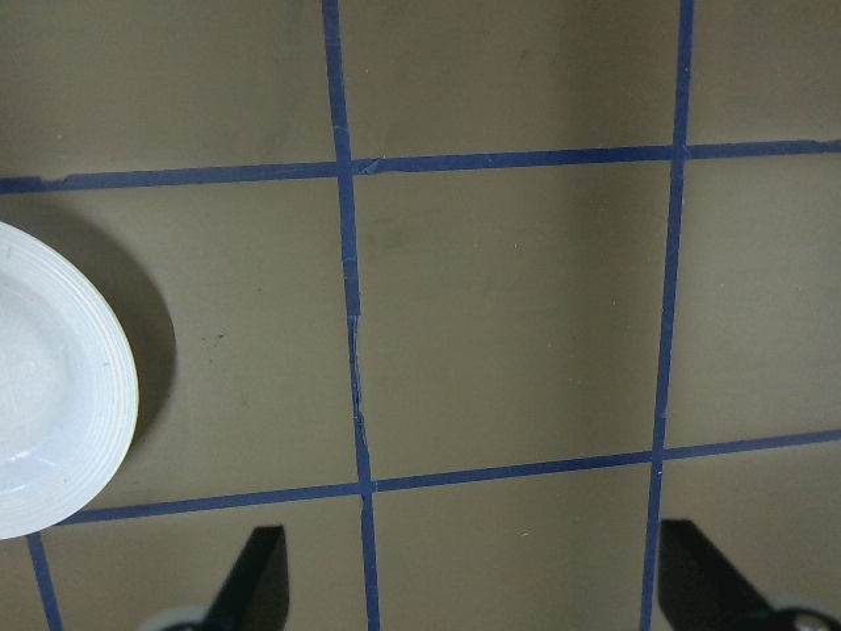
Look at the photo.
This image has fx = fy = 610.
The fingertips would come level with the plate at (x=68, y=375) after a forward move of 244 mm.
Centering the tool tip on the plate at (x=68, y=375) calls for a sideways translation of 248 mm to the left.
